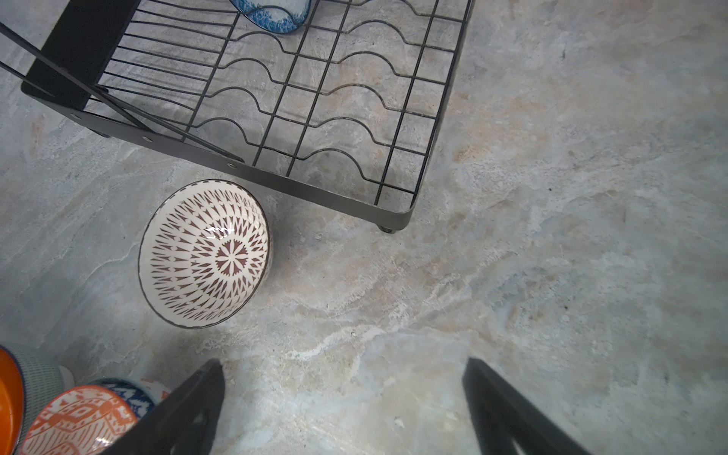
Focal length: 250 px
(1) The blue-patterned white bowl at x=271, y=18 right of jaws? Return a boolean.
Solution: False
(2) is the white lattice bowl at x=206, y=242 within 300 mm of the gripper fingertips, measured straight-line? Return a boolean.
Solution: True
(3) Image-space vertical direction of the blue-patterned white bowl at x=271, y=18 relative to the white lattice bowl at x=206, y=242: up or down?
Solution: Up
